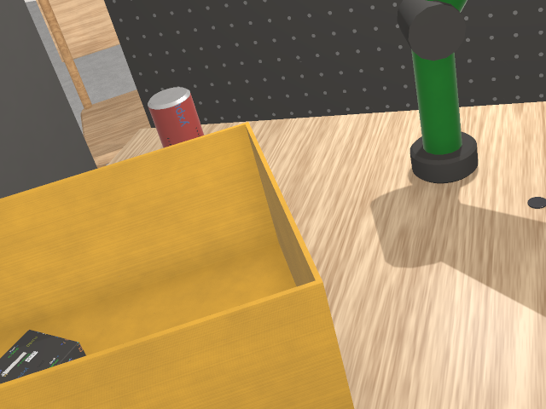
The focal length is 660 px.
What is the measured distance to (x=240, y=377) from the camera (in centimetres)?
51.1

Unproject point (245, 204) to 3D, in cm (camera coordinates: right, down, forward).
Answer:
(-3.3, -0.1, 78.1)

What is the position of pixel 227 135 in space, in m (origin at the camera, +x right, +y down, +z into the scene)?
(-0.050, -0.076, 0.732)

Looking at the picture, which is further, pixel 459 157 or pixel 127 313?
pixel 459 157

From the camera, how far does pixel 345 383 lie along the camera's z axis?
0.539 metres

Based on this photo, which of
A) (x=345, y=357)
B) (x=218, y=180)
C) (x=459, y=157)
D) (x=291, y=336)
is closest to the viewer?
(x=291, y=336)

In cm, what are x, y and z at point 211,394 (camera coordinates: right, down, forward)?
(-4.8, 14.8, 51.3)

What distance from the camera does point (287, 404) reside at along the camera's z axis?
537mm

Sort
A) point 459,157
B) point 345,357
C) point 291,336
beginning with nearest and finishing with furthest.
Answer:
point 291,336 → point 345,357 → point 459,157

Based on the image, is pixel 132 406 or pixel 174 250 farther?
pixel 174 250

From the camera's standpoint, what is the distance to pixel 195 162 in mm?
740

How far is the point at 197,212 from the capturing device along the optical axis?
2.536ft

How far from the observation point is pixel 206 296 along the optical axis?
76.5 cm

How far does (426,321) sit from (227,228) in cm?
26.2

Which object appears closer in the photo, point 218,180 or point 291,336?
point 291,336

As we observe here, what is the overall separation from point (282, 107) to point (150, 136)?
0.240 meters

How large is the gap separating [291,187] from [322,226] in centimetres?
11.4

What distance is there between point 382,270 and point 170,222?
0.250m

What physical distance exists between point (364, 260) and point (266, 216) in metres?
0.129

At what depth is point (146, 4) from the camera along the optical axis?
111.9cm

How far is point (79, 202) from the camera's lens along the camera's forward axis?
2.409 ft

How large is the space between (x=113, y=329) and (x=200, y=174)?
0.202m

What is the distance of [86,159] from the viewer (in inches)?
50.81
